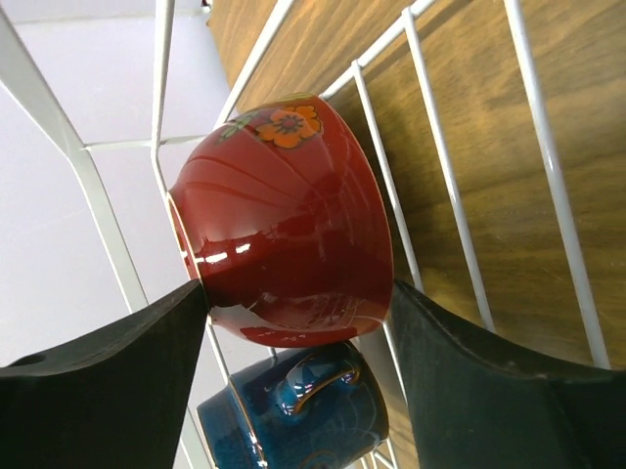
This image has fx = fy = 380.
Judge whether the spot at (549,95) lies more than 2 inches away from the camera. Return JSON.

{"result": true}

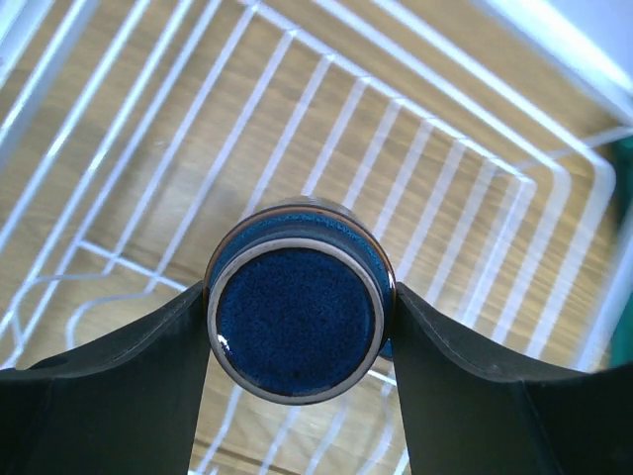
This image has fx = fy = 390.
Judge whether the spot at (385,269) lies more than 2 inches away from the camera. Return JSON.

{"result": true}

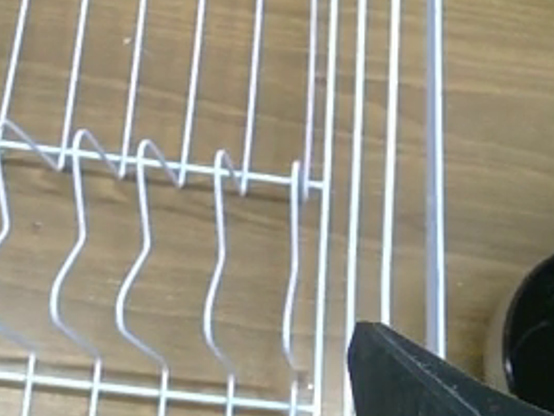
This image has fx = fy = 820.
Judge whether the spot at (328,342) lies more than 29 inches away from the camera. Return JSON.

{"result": false}

